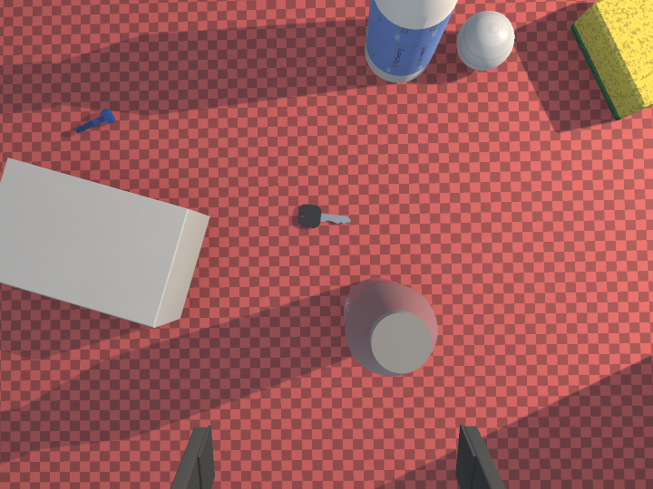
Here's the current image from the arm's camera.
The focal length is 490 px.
From the lens, the key at (317,216) is about 40.0 centimeters away.
Measured from the camera, the farther of the bolt at (97,120) and the bottle at (392,330) is the bolt.
In this image, the depth of the sponge at (619,52) is roughly 36.4 centimeters.
The estimated depth of the box at (96,244) from the camera is 34.8 centimeters.
Seen from the camera, the ball at (485,40) lies at a depth of 36.4 centimeters.
Point (224,128) lies at a distance from the key at (317,216) of about 10.7 centimeters.
